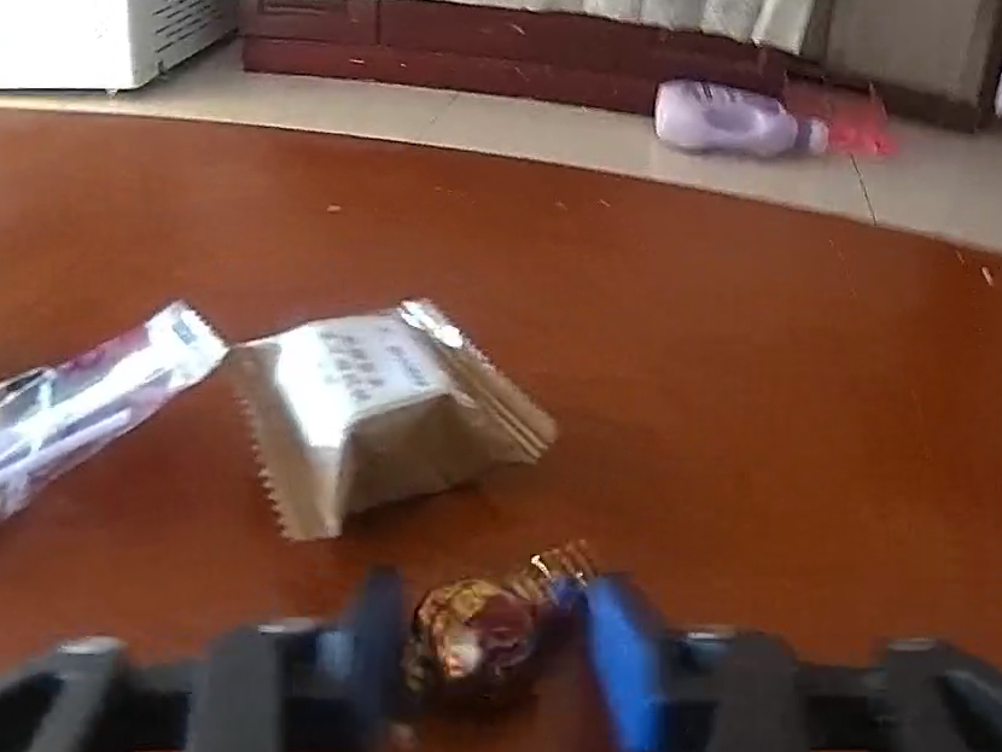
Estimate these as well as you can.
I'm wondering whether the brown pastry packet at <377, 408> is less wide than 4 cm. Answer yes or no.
no
